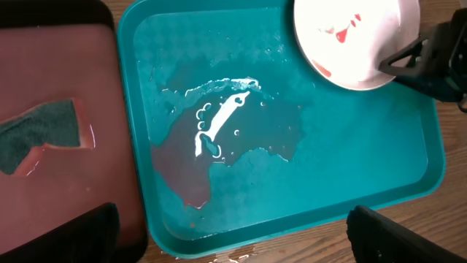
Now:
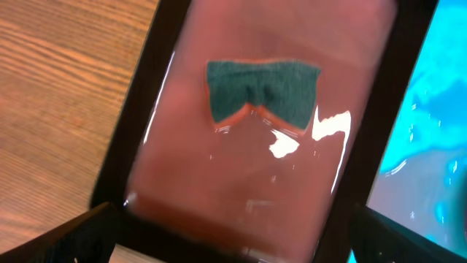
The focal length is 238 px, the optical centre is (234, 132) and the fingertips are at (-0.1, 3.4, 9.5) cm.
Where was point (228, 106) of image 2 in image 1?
[9, 159]
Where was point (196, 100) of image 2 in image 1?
out of view
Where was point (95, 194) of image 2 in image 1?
out of view
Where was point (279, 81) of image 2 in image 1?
[38, 123]
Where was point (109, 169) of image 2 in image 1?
out of view
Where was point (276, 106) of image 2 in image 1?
[48, 140]
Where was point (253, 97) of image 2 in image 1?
[26, 142]
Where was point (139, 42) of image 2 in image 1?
out of view
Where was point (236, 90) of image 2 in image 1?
[8, 145]
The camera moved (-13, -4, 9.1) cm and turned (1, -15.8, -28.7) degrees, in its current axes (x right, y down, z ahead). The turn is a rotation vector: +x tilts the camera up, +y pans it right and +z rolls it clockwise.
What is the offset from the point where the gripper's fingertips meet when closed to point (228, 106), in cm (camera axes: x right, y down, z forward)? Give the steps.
Same point in image 1: (9, 159)
Lens distortion: small
Without the rotation = (9, 159) rotated by (-1, 15.8, 28.7) degrees = (118, 81)
Parallax in x = 118 − 228 = -110 px
Pixels from centre = 118 − 234 = -116 px
Depth = (focal length × move right − pixels from centre × move ahead) ÷ parallax = (238 × (-13) − (-116) × 9.1) ÷ (-110) = (-3094 − (-1055.6)) ÷ (-110) = -2038.4 ÷ (-110) = 18.5 cm
Right of the camera = (x − centre x) × depth ÷ focal length = (228 − 234) × 18.5 ÷ 238 = -0.5 cm
Down from the camera = (y − centre y) × depth ÷ focal length = (106 − 132) × 18.5 ÷ 238 = -2.0 cm
From the fingertips = (right, down, depth) − fingertips = (-0.5, -2.0, 18.5) − (-0.1, 3.4, 9.5) = (-0.4, -5.4, 9.0) cm
Would closing now pinch that exact spot? no
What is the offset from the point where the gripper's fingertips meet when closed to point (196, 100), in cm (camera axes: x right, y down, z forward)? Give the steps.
Same point in image 1: out of view, so can't triangulate
Depth ≈ 20.5 cm
Right of the camera = (x − centre x) × depth ÷ focal length = (196 − 234) × 20.5 ÷ 238 = -3.3 cm
Down from the camera = (y − centre y) × depth ÷ focal length = (100 − 132) × 20.5 ÷ 238 = -2.8 cm
From the fingertips = (right, down, depth) − fingertips = (-3.3, -2.8, 20.5) − (-0.1, 3.4, 9.5) = (-3.2, -6.2, 11.0) cm
Would closing now pinch that exact spot? no
